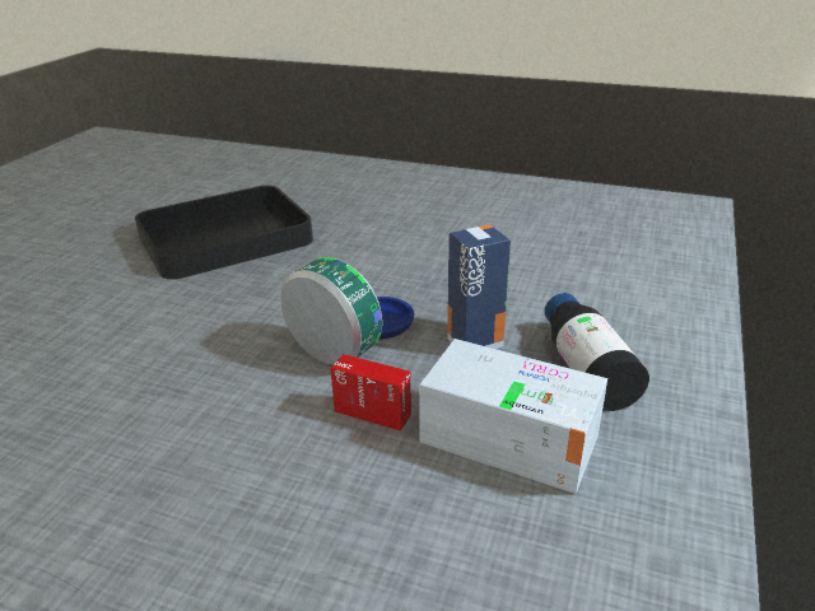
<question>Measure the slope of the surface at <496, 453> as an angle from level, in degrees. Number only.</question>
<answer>90</answer>
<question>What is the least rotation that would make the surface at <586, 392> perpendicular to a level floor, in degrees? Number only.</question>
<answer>90</answer>
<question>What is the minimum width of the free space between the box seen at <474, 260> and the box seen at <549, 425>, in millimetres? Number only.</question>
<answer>48</answer>
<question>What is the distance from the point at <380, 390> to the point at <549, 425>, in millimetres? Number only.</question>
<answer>123</answer>
